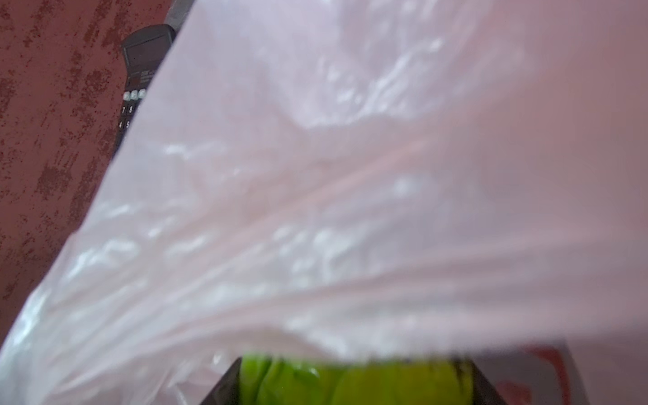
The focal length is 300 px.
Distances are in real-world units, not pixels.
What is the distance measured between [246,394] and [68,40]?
0.532m

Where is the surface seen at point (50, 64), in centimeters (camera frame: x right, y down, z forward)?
(-35.1, -16.7, 41.9)

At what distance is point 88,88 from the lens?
1.482 feet

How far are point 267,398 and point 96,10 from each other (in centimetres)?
56.0

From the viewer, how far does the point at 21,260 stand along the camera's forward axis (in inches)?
17.01

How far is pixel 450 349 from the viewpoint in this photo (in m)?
0.105

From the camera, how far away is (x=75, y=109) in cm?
44.6

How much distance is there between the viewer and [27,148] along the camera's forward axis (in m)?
0.418

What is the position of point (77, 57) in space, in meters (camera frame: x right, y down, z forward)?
(-0.332, -0.184, 0.437)

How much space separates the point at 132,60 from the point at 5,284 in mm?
321

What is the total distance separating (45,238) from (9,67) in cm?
20.6

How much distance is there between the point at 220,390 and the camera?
8.0 centimetres

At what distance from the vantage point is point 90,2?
438 mm

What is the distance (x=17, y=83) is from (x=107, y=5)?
15.1cm

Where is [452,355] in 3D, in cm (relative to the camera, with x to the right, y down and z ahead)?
(3.3, 3.6, 7.5)

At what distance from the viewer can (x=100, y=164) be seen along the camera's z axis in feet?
1.567

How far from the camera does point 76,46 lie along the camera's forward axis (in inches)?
17.13
